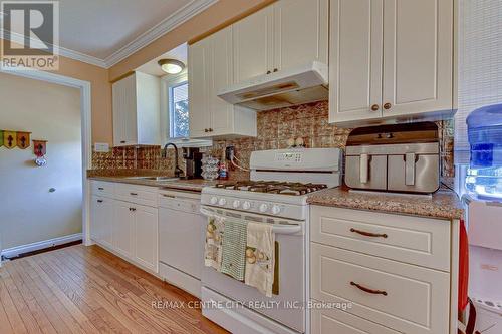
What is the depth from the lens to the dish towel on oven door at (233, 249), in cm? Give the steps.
Edge pixels: (235, 218), (233, 278)
Physical size across the view ≈ 35.8 cm
Apparent size = √((235 − 233)² + (278 − 218)²) = 60 px
Focal length ≈ 240 px
Distance = focal length × physical size ÷ apparent size = 240 × 35.8 ÷ 60 = 143.2 cm
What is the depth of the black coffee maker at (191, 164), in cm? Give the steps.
Edge pixels: (192, 147), (192, 178)
Physical size across the view ≈ 32.9 cm
Apparent size = 178 − 147 = 31 px
Distance = focal length × physical size ÷ apparent size = 240 × 32.9 ÷ 31 = 254.7 cm
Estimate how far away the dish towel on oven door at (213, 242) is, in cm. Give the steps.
Edge pixels: (214, 215), (213, 268)
Physical size across the view ≈ 34.5 cm
Apparent size = √((214 − 213)² + (268 − 215)²) = 53 px
Distance = focal length × physical size ÷ apparent size = 240 × 34.5 ÷ 53 = 156.2 cm
